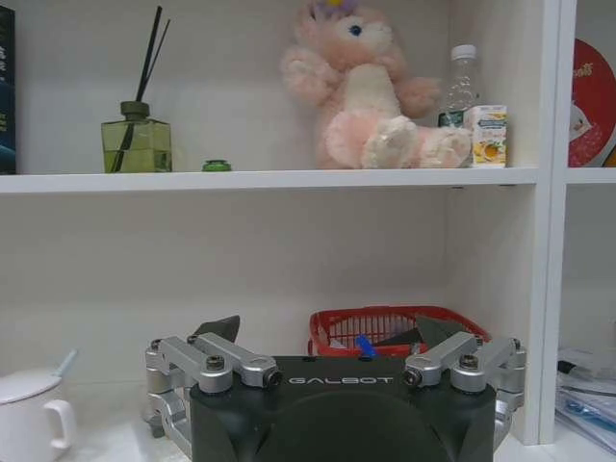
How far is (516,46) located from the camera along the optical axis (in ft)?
1.537

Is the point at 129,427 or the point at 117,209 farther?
the point at 117,209

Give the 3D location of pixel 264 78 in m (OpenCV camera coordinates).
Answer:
(-0.074, -0.263, 0.628)

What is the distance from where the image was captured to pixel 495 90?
513 mm

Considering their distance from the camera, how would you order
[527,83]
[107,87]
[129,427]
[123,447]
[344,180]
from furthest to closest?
[107,87] → [129,427] → [123,447] → [527,83] → [344,180]

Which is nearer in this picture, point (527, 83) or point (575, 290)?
point (527, 83)

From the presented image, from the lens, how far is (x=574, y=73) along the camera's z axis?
0.597 m

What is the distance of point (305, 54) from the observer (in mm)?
478

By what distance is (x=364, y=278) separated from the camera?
0.678 m

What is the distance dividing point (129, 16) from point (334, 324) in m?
0.606

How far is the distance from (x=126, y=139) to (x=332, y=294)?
16.38 inches

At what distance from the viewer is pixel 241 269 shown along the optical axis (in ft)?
2.157

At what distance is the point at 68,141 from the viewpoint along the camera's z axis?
61.2cm

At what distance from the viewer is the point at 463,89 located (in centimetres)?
52.9

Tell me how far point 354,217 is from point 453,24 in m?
0.359

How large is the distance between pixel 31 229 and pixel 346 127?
0.547 metres

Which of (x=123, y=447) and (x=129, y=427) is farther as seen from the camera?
(x=129, y=427)

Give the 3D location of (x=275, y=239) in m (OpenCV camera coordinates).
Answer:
(-0.057, 0.004, 0.657)

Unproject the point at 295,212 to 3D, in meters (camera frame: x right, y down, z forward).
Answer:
(-0.024, -0.042, 0.655)

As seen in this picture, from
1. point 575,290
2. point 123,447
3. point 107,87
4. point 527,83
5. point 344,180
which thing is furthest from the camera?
point 575,290

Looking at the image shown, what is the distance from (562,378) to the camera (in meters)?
0.553

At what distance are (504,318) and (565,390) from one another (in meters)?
0.144

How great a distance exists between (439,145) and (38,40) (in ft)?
2.055
